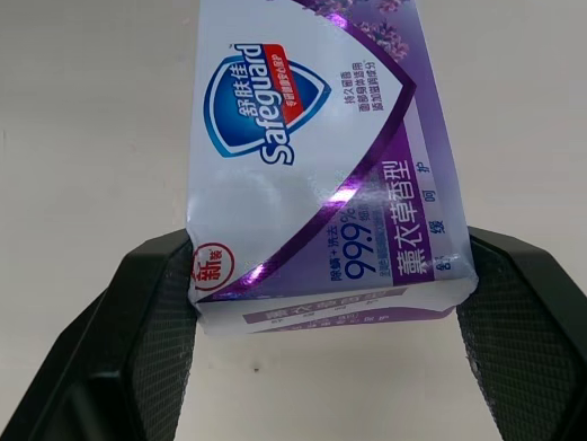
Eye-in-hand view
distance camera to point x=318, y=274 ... 8.1 centimetres
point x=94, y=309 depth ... 6.7 centimetres
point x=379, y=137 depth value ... 9.3 centimetres
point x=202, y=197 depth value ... 8.9 centimetres
